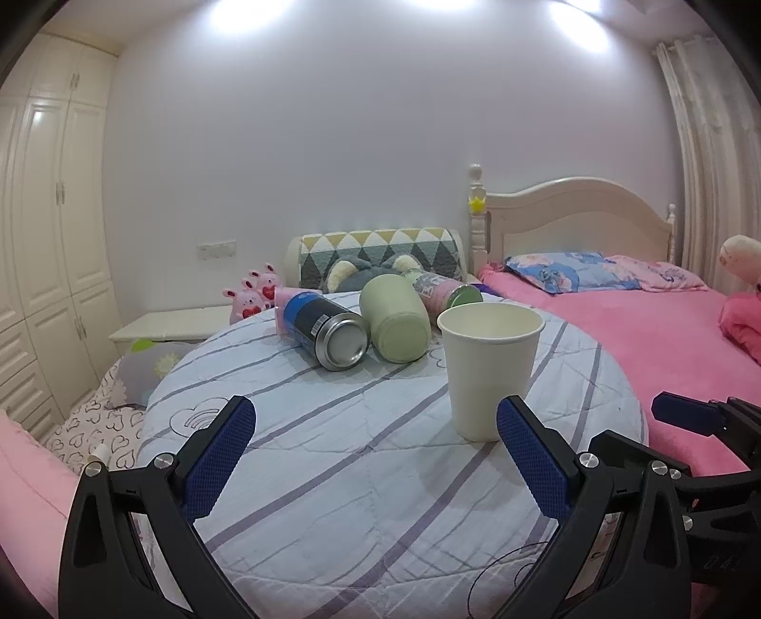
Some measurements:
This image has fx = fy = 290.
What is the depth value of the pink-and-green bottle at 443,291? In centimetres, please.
about 35.4 cm

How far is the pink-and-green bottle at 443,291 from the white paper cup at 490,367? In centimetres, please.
about 20.3 cm

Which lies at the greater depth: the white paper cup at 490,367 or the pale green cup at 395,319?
the pale green cup

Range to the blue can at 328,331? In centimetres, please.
about 28.2 cm

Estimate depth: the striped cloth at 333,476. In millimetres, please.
about 164 mm

